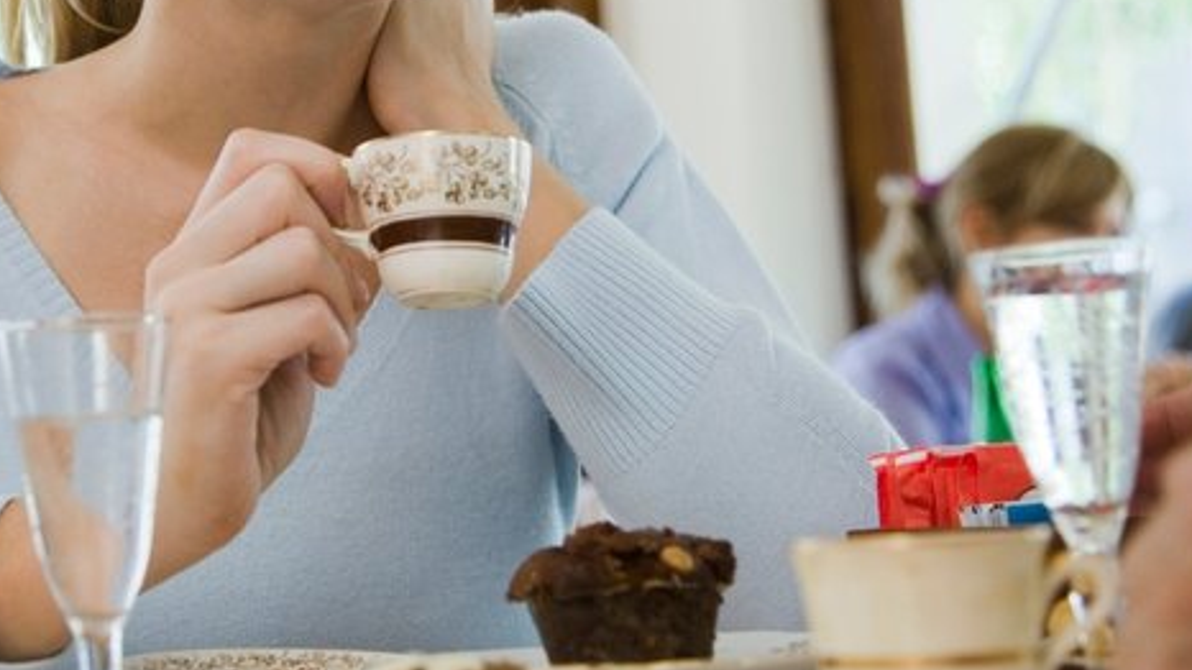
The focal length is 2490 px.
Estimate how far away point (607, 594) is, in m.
1.09
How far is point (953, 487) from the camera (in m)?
1.21
